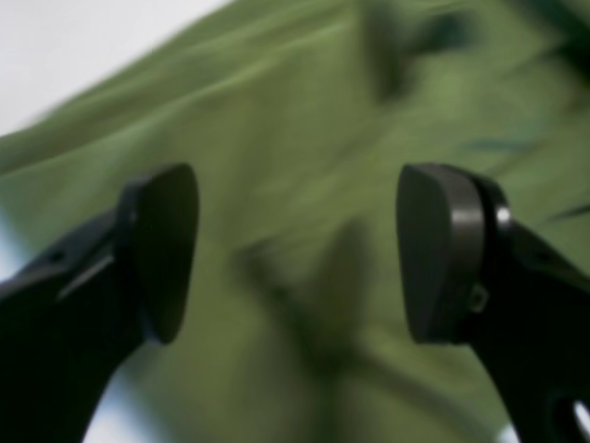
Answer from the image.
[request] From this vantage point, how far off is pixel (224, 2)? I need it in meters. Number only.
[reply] 0.17
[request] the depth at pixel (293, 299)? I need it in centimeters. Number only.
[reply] 16
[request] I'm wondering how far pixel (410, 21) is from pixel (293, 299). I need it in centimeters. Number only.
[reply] 14
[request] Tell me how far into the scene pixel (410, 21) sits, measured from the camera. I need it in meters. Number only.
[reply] 0.19
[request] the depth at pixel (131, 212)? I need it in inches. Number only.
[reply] 3
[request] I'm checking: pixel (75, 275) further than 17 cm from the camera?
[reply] No.
